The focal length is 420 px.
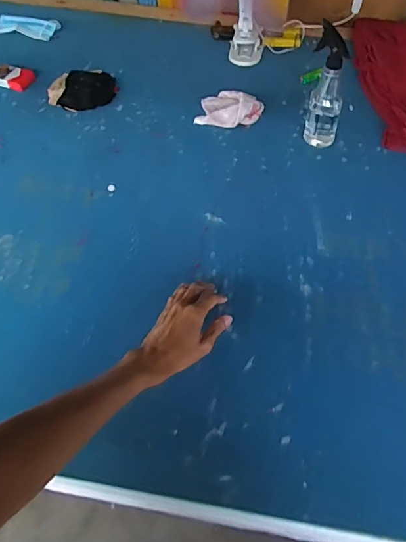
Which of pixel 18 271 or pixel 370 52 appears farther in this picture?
pixel 370 52

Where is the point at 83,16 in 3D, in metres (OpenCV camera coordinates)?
(-0.360, -0.768, 1.198)

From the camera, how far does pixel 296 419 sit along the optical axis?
1.989 ft

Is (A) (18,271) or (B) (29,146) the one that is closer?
(A) (18,271)

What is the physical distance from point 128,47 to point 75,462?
3.279 feet

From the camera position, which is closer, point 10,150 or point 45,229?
point 45,229

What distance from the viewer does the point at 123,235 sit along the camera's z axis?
0.78 meters

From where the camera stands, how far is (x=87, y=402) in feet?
1.66

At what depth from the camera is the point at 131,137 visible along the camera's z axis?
922mm

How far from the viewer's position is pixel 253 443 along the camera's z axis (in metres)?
0.59

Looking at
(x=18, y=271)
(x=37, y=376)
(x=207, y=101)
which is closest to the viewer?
(x=37, y=376)

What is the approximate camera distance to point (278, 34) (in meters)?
1.05

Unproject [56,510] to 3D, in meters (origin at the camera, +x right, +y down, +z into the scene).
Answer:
(-0.407, 0.663, 1.352)

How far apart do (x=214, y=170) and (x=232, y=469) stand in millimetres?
536

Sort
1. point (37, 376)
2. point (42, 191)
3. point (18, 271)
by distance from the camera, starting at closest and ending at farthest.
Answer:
point (37, 376), point (18, 271), point (42, 191)

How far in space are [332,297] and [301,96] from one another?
549 millimetres

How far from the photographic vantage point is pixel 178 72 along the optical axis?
1.05 meters

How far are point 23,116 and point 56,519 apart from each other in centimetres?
110.9

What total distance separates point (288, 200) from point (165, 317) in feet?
1.14

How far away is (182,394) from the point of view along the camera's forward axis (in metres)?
0.63

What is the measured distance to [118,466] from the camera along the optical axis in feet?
1.90

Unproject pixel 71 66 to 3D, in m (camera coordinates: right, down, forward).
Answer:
(-0.336, -0.531, 1.051)

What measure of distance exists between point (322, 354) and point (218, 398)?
169 millimetres
